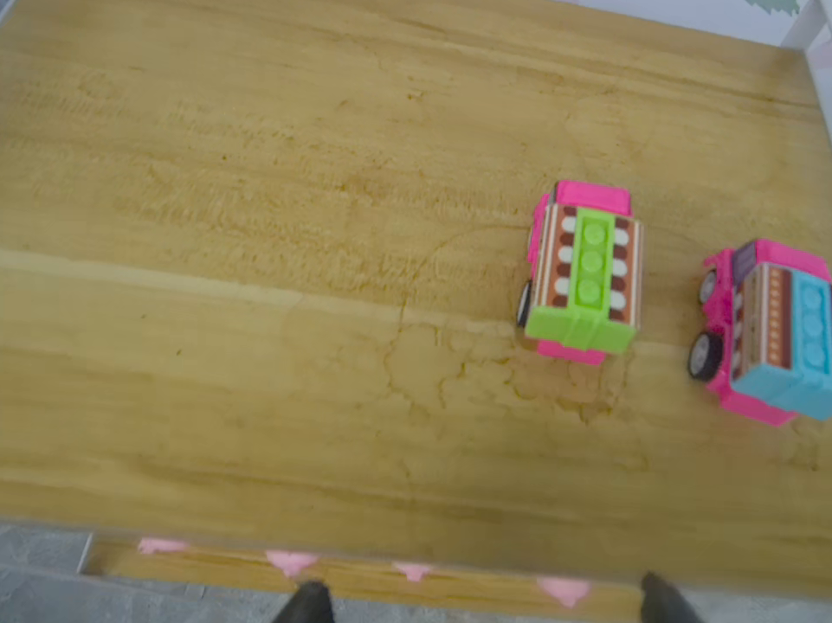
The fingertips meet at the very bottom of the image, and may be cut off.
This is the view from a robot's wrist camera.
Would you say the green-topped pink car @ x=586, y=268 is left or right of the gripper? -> right
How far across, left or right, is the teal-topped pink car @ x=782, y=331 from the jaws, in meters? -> right 0.072 meters
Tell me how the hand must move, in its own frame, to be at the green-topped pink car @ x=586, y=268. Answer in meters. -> right 0.025 meters, then up 0.029 meters, then forward 0.062 meters
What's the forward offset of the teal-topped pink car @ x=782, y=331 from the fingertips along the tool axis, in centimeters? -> 5.6 centimeters
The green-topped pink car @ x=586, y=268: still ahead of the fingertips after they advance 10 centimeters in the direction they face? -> no
